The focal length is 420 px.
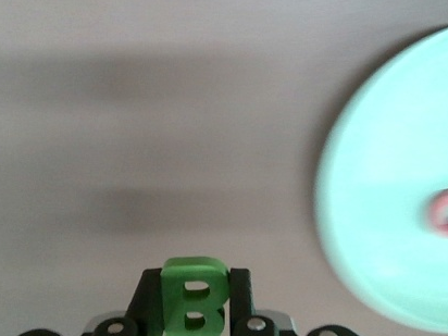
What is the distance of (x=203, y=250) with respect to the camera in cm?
29.1

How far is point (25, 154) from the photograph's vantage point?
10.58 inches

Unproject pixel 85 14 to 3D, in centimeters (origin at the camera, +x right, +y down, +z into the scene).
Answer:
(-8.1, -9.0, 24.0)

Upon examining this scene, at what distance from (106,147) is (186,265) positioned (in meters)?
0.142

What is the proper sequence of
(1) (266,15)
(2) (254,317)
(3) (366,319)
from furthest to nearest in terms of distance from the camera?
(3) (366,319) → (1) (266,15) → (2) (254,317)

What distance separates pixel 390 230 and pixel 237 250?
0.101m

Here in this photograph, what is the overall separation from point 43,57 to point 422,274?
280mm

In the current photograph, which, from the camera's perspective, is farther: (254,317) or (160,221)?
(160,221)

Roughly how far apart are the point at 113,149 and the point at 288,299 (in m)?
0.160

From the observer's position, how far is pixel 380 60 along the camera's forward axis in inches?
9.74

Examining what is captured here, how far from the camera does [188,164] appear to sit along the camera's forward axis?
10.64 inches

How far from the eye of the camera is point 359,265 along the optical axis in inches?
10.70

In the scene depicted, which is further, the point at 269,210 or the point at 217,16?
the point at 269,210

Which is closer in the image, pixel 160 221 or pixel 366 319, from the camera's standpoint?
pixel 160 221

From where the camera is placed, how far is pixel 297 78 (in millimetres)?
251

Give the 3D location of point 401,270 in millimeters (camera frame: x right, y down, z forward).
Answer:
(118, 68, 284)

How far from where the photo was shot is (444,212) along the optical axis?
27.1cm

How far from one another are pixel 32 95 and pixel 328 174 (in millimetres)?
186

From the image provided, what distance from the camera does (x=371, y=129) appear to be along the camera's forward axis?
25.6cm

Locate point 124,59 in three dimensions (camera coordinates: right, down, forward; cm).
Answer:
(-6.0, -6.5, 24.8)

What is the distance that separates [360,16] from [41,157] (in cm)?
21.5

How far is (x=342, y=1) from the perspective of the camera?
0.776 ft

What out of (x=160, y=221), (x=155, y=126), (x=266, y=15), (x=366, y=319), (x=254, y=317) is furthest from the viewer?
(x=366, y=319)
